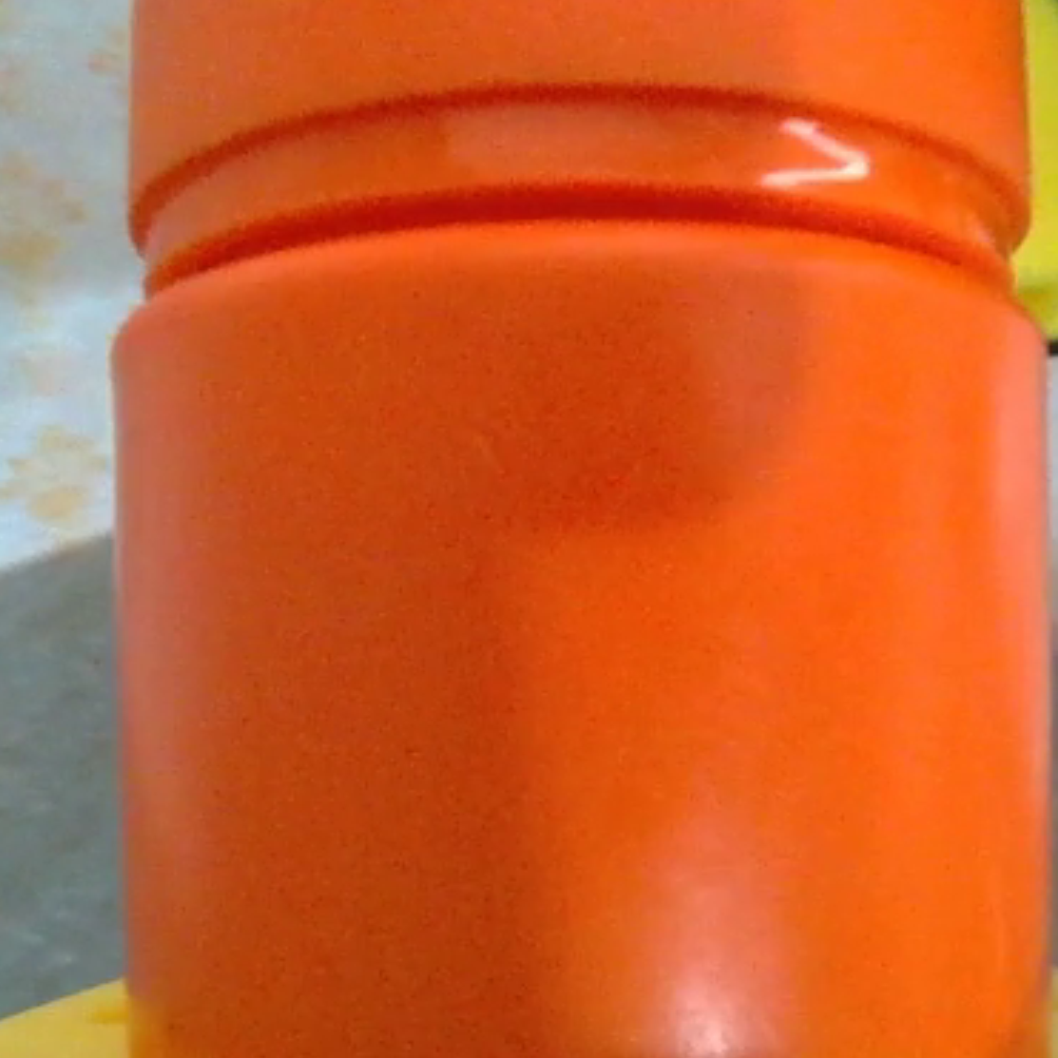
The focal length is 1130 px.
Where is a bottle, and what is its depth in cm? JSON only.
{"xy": [580, 757], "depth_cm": 4.9}
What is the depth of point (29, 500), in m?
0.541
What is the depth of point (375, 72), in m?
0.049
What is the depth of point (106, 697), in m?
0.466
